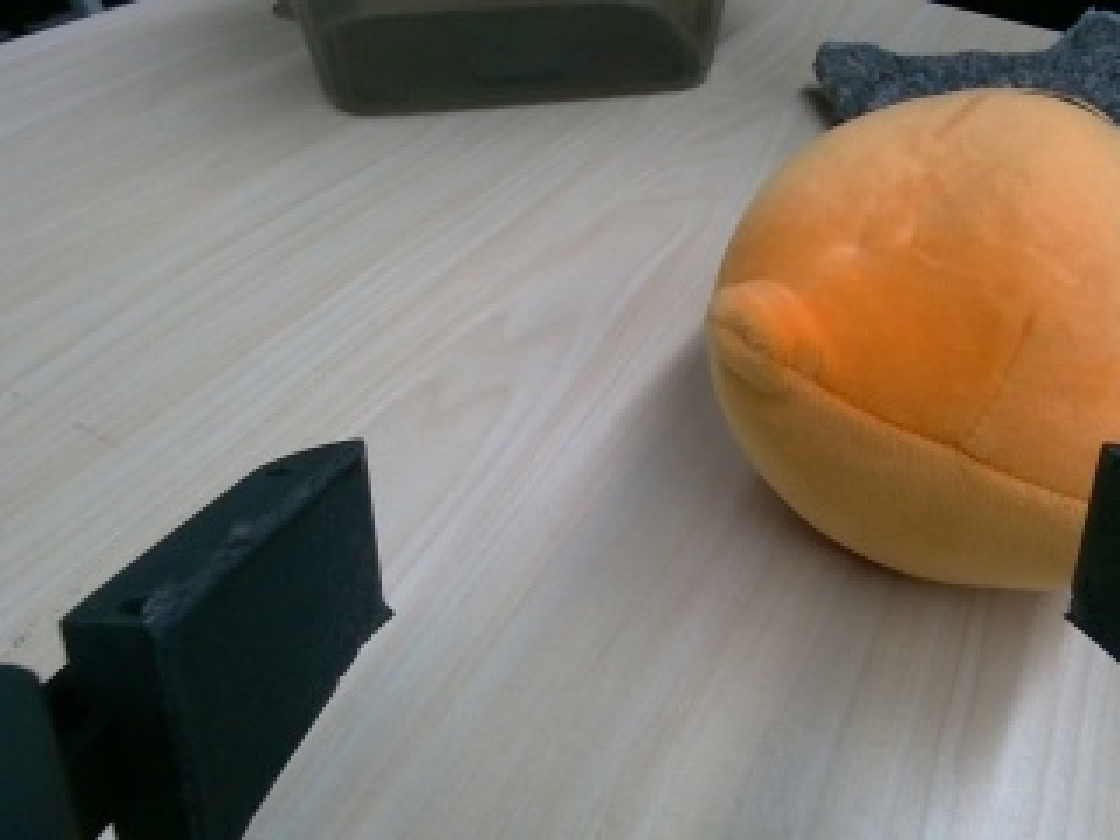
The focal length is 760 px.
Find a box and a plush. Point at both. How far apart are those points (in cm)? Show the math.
Box: pixel (512, 43), depth ≈ 35.1 cm
Plush: pixel (985, 330), depth ≈ 14.3 cm
Offset across the image ≈ 20.4 cm
Depth offset = 35.1 − 14.3 = 20.8 cm
Total distance = √(offset across the image² + depth offset²) = √(20.4² + 20.8²) = 29.1 cm
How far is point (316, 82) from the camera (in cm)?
38.0
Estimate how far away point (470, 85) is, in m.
0.360
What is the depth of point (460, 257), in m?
0.290
